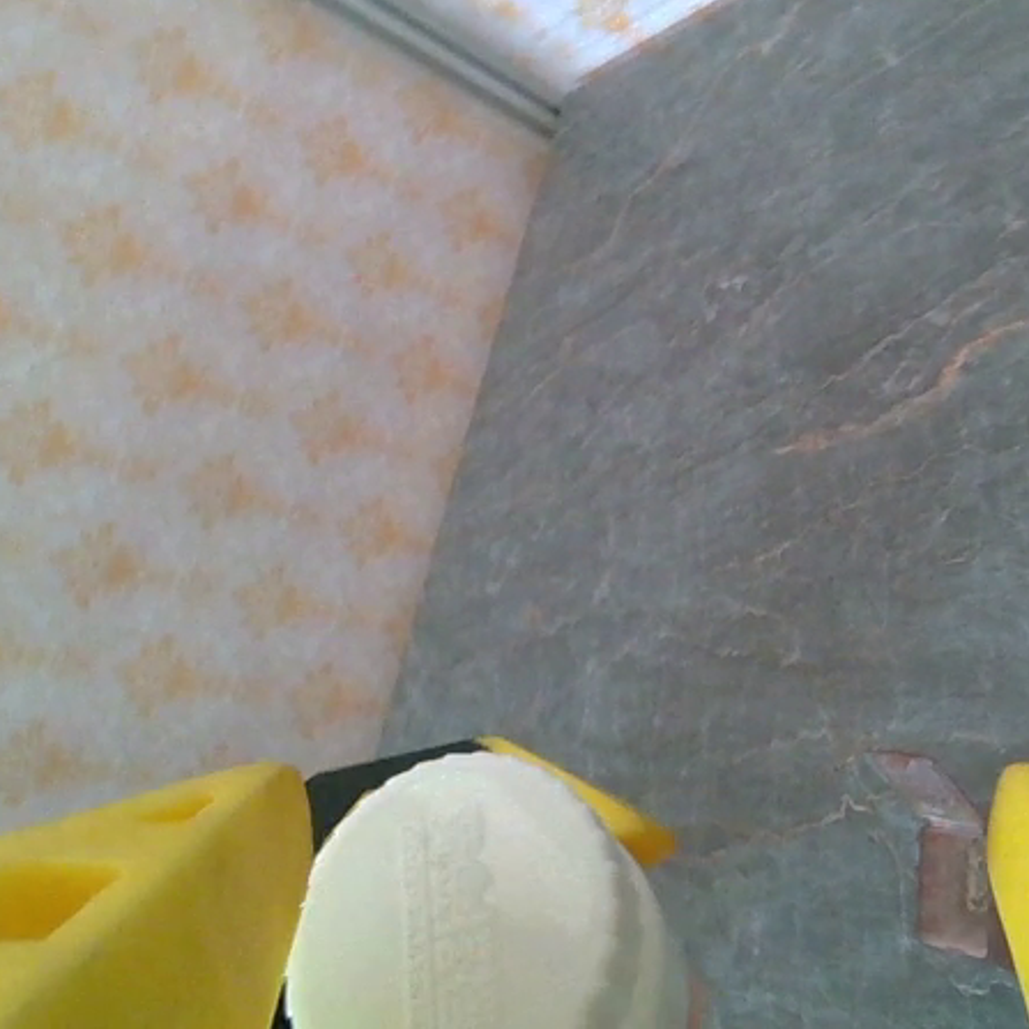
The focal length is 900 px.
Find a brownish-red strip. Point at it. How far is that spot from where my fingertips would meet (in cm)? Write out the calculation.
Where the fingertips would meet: pixel (650, 807), depth ≈ 9.3 cm
Brownish-red strip: pixel (949, 855), depth ≈ 29.7 cm
Ahead = object depth - fingertip depth = 29.7 - 9.3 = 20.4 cm
Right of the fingertips ≈ 10.0 cm
Down from the fingertips ≈ 9.3 cm
Total distance = √(ahead² + right² + down²) = √(20.4² + 10.0² + 9.3²) = 24.5 cm
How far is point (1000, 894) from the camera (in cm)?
9.3
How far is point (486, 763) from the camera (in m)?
0.119
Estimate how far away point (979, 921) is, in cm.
28.3
